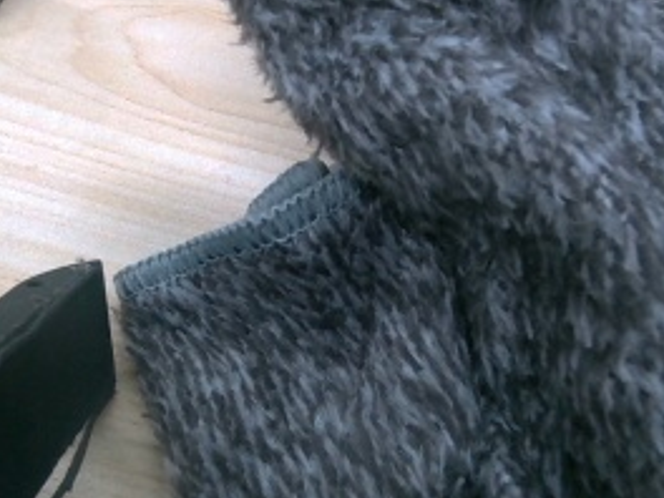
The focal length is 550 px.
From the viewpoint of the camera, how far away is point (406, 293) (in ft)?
0.276

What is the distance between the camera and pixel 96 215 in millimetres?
110

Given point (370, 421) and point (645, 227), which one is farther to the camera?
point (370, 421)

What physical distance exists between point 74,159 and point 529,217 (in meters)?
0.095

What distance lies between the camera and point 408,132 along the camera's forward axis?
0.067 meters

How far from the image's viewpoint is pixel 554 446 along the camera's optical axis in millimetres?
75

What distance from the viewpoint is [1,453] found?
2.38 inches

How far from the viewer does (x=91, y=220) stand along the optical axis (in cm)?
11.0

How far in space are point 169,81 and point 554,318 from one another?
0.331 ft

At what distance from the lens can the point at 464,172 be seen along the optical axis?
0.065 meters

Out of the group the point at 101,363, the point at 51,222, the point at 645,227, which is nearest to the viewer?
the point at 645,227

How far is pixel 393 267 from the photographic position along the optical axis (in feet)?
0.277

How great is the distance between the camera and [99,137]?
0.119 m

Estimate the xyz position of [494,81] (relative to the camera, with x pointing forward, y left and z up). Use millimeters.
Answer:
(62, -18, 19)

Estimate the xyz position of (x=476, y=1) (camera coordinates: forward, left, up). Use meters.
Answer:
(0.060, -0.016, 0.027)

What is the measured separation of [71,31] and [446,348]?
118 millimetres

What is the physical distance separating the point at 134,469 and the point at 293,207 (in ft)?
0.165

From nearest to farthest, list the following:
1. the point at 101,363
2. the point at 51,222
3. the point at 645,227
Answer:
the point at 645,227 < the point at 101,363 < the point at 51,222

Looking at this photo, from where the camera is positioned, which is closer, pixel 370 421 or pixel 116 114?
pixel 370 421

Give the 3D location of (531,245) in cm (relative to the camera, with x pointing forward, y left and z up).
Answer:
(6.6, -2.4, 0.0)

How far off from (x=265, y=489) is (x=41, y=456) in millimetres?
33

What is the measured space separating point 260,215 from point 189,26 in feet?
0.250

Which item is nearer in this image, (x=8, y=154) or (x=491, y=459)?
(x=491, y=459)
